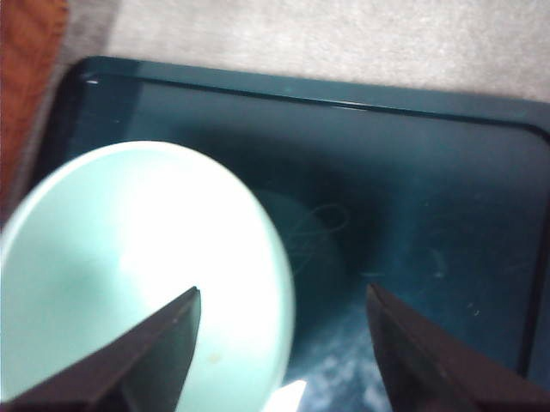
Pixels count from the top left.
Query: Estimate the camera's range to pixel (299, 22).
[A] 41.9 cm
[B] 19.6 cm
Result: [B] 19.6 cm
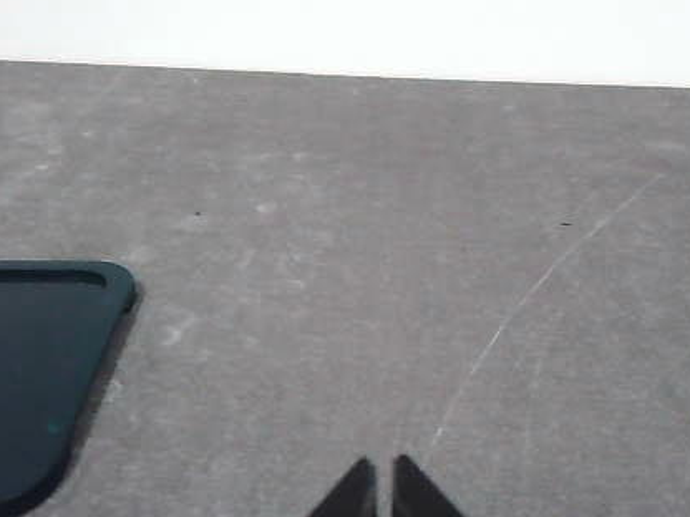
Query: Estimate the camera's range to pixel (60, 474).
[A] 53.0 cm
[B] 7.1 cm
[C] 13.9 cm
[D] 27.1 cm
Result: [D] 27.1 cm
